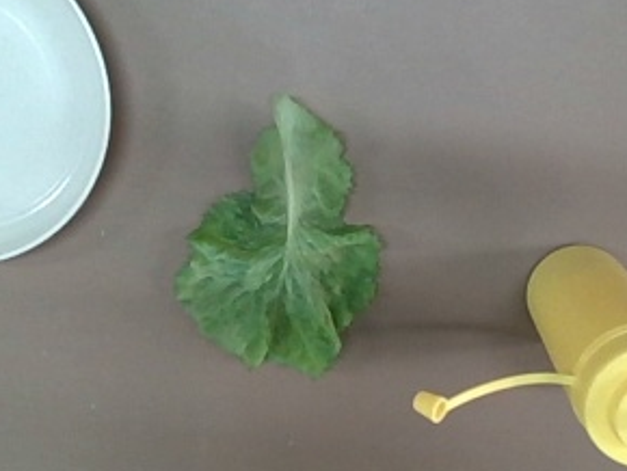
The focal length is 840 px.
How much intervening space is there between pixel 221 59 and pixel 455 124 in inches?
5.60

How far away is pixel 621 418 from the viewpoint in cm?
35.1

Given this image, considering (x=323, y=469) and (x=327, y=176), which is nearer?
(x=327, y=176)

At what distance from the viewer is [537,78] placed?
1.585ft

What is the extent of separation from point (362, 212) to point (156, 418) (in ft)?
0.64

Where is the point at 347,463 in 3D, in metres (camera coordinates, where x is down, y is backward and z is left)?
(0.153, -0.559, -0.023)

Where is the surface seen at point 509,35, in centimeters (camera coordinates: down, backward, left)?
(-11.6, -47.8, -11.4)

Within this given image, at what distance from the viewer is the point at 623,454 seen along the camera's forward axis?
1.180 ft

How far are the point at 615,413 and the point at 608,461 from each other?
0.21m

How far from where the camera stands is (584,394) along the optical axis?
1.185 ft

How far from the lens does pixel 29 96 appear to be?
507 mm

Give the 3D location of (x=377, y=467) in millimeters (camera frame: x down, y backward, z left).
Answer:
(156, -558, -43)

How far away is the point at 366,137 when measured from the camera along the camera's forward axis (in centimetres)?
50.2

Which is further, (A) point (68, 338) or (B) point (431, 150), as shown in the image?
(A) point (68, 338)

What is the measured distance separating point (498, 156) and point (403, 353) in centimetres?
14.0

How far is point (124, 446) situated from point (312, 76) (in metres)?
0.28

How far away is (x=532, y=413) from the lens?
1.766 ft

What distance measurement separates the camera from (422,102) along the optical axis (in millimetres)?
493

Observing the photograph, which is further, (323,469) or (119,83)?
(323,469)

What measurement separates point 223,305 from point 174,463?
126 mm

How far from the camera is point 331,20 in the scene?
19.12 inches
